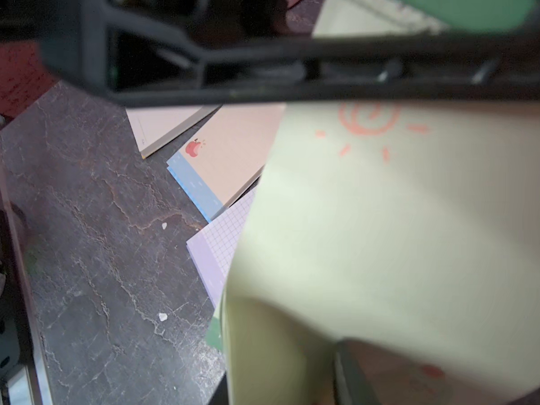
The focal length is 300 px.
How far off is the pale green page @ (499, 239) from the fingertips in each gripper direction? Measure in metres. No need to be exact. 0.04 m to the right, then 0.05 m up, then 0.01 m back
